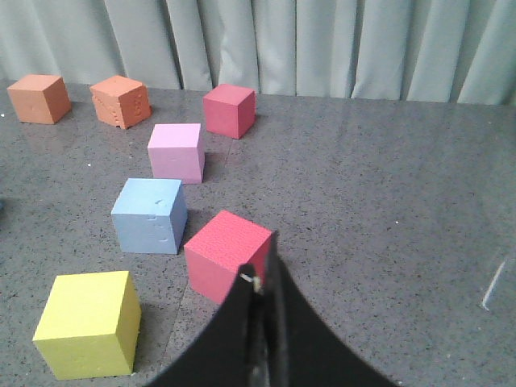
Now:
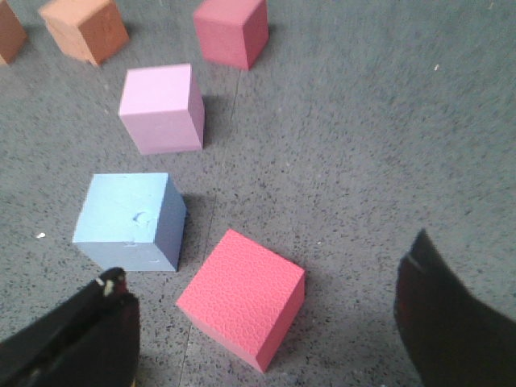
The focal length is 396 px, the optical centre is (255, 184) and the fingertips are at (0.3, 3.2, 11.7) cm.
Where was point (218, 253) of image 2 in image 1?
[215, 222]
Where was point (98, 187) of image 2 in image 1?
[131, 185]
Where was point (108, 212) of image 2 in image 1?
[137, 198]
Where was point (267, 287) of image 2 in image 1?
[247, 239]
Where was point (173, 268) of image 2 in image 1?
[175, 251]
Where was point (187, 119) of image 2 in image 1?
[195, 156]
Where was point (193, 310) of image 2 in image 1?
[196, 249]
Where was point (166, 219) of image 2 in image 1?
[177, 209]
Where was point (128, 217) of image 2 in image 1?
[152, 201]
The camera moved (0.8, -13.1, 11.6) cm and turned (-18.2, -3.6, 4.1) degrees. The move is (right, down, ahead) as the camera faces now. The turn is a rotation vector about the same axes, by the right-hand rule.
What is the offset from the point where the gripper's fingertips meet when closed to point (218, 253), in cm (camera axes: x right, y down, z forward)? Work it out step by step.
Same point in image 1: (215, 222)
Lens distortion: small
Corrected for the turn = (215, 222) rotated by (18.2, 3.6, -4.1) degrees = (238, 97)
Shift in y = 97 - 253 = -156 px
Pixels from centre = 97 - 184 = -87 px
Depth = (focal length * move down - pixels from centre * move ahead) / shift = (396 * (-13.1) - (-87) * 11.6) / (-156) = (-5187.6 - (-1009.2)) / (-156) = -4178.4 / (-156) = 26.8 cm
Right of the camera = (x - centre x) * depth / focal length = (218 - 255) * 26.8 / 396 = -2.5 cm
Down from the camera = (y - centre y) * depth / focal length = (253 - 184) * 26.8 / 396 = 4.7 cm
From the fingertips = (right, down, depth) - fingertips = (-2.5, 4.7, 26.8) - (0.3, 3.2, 11.7) = (-2.8, 1.5, 15.1) cm
Would the fingertips close on that exact spot? no
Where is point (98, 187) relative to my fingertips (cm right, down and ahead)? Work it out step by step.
Same point in image 1: (131, 185)
Lens distortion: small
Corrected for the turn = (131, 185) rotated by (18.2, 3.6, -4.1) degrees = (149, 65)
Shift in y = 65 - 187 = -122 px
Pixels from centre = 65 - 184 = -119 px
Depth = (focal length * move down - pixels from centre * move ahead) / shift = (396 * (-13.1) - (-119) * 11.6) / (-122) = (-5187.6 - (-1380.4)) / (-122) = -3807.2 / (-122) = 31.2 cm
Right of the camera: about -12.2 cm
Down from the camera: about 0.3 cm
From the fingertips = (right, down, depth) - fingertips = (-12.2, 0.3, 31.2) - (0.3, 3.2, 11.7) = (-12.5, -2.9, 19.5) cm
Would the fingertips close on that exact spot? no
